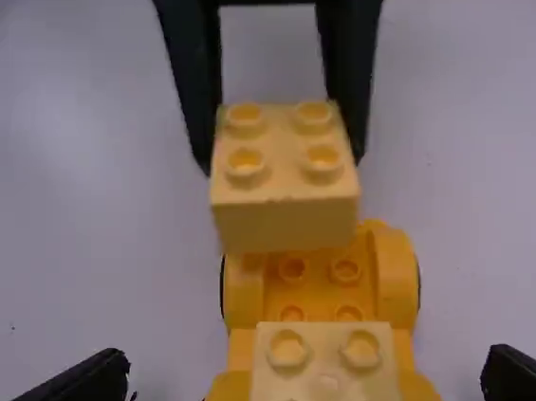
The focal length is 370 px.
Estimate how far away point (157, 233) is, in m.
0.16
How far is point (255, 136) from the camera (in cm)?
9.2
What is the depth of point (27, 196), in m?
0.17
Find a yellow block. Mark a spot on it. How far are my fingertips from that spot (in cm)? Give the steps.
Where the fingertips would meet: at (307, 368), depth ~ 9.5 cm
Yellow block: at (365, 280), depth ~ 11.5 cm
Ahead = object depth - fingertip depth = 11.5 - 9.5 = 2.0 cm
Right of the fingertips ~ 1.8 cm
Down from the fingertips ~ -2.0 cm
Straight-line distance = sqrt(ahead**2 + right**2 + down**2) = sqrt(2.0**2 + 1.8**2 + (-2.0)**2) = 3.4 cm
